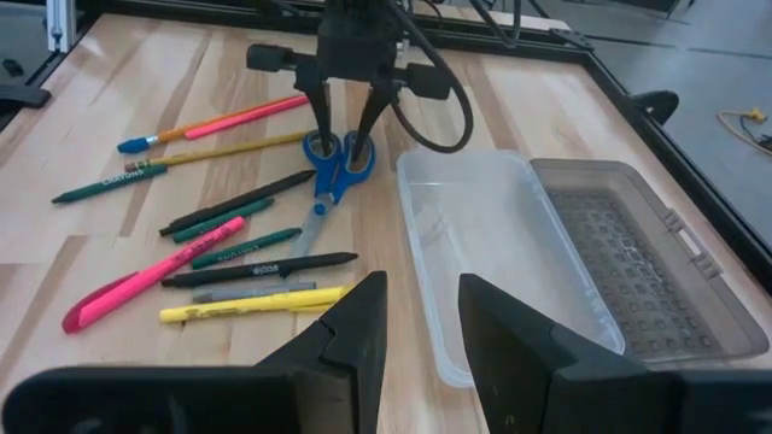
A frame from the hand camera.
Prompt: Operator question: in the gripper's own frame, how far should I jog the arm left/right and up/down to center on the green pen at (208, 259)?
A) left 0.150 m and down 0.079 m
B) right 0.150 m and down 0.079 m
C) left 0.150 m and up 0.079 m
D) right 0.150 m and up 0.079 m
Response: A

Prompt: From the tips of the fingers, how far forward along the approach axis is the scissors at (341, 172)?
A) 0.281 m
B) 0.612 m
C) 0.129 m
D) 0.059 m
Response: A

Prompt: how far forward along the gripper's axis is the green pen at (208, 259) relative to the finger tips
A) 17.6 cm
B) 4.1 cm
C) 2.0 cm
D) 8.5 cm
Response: A

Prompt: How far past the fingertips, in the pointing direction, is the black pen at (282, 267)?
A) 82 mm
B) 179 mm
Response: B

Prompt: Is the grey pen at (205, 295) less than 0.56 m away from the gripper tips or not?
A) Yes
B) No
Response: A

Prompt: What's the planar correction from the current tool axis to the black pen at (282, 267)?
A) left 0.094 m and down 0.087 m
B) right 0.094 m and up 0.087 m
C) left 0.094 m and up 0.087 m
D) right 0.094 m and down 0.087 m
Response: A

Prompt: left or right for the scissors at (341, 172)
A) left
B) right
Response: A

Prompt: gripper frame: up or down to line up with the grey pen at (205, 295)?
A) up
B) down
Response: B

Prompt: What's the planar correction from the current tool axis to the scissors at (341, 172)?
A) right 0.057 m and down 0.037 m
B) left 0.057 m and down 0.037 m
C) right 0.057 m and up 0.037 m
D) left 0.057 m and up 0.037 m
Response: B

